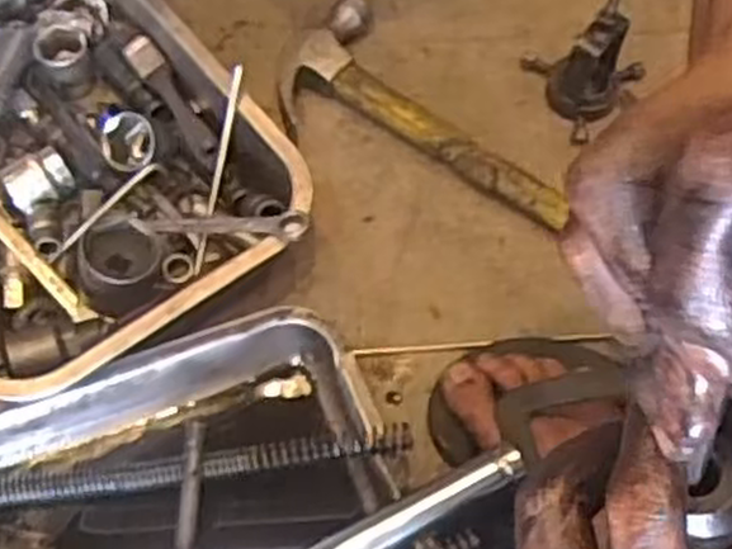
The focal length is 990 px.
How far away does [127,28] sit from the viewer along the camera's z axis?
766 mm

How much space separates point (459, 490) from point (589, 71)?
0.362m

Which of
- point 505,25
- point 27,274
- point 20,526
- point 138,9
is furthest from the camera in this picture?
point 505,25

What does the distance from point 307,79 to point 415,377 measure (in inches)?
10.22

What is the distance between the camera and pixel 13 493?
1.971ft

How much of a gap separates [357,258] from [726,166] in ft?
1.825

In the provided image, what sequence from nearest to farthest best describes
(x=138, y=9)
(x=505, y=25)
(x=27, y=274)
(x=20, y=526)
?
(x=20, y=526) → (x=27, y=274) → (x=138, y=9) → (x=505, y=25)

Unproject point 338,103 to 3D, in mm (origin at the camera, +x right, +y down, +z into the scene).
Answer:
(-22, -133, 779)

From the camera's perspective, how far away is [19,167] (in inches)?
27.48

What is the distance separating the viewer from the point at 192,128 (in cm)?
73.5

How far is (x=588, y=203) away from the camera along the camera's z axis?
0.197 m

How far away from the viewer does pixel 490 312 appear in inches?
27.33

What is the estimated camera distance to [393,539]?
1.827 feet

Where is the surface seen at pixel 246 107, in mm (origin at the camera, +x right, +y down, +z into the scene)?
(-84, -117, 696)

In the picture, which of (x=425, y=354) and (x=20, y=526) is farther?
(x=425, y=354)

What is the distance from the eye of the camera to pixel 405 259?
72.0 cm

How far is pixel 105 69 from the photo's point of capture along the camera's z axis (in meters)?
0.786

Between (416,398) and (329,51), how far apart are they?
0.943ft

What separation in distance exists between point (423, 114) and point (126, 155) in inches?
8.79

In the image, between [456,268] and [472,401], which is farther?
[456,268]

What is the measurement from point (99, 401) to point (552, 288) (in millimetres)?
320

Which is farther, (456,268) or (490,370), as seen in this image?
(456,268)

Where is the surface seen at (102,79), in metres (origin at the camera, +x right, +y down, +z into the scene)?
(-0.210, -0.154, 0.788)
